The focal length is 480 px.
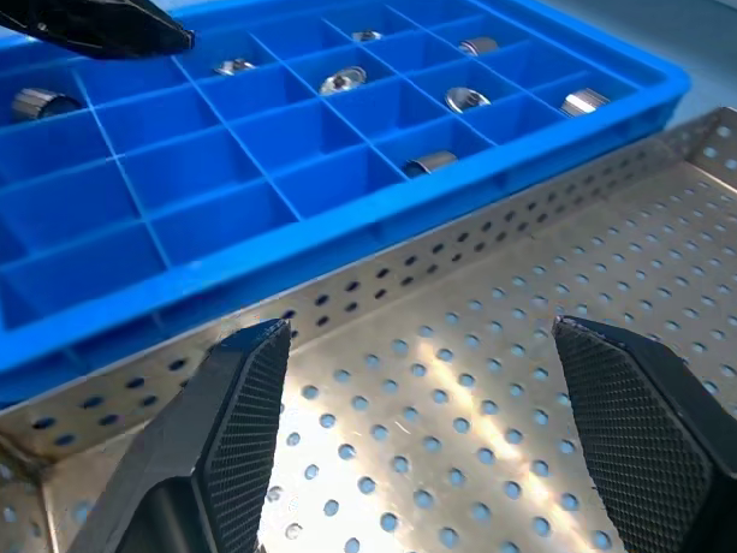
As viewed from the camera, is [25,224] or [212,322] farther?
[25,224]

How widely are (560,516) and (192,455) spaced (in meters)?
0.169

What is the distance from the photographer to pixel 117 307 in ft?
0.545

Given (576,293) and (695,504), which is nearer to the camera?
(695,504)

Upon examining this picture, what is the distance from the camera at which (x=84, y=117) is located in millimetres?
257

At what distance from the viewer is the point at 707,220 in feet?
0.973

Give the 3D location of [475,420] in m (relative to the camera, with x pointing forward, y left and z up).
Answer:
(0.205, -0.046, -0.062)

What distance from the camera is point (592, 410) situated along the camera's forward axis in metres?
0.088

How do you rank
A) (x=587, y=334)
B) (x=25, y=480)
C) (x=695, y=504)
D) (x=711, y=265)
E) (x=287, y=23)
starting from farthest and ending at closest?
(x=287, y=23) → (x=711, y=265) → (x=25, y=480) → (x=587, y=334) → (x=695, y=504)

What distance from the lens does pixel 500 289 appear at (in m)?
0.253

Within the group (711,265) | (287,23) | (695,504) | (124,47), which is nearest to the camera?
(695,504)

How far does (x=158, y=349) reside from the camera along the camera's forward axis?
172 mm

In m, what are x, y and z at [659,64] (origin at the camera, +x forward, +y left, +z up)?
(0.302, -0.188, 0.137)

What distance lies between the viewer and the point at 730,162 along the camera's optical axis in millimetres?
314

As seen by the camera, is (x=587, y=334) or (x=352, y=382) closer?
(x=587, y=334)

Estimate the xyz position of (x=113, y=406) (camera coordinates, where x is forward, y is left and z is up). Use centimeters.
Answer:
(18.0, 9.7, -5.0)

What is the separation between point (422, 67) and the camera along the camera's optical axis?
0.372 meters

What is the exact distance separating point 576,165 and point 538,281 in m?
0.073

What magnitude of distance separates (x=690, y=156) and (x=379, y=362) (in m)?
0.276

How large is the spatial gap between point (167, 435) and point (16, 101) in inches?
11.94

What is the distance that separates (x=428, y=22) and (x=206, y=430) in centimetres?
43.4

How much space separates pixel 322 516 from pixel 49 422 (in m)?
0.104

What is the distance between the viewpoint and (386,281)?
22.7cm
